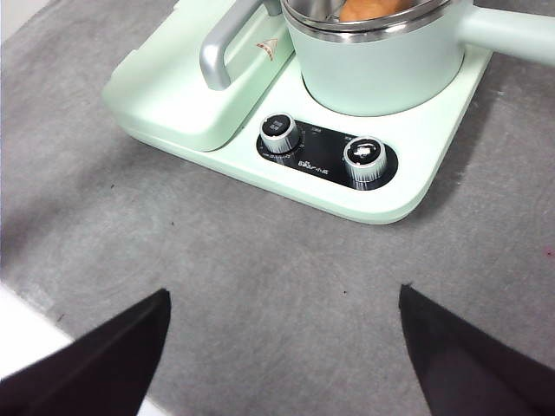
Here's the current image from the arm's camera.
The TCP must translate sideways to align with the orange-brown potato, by 64 millimetres to the right.
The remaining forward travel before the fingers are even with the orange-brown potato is 234 millimetres.
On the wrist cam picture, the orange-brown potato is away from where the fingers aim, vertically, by 102 millimetres up.
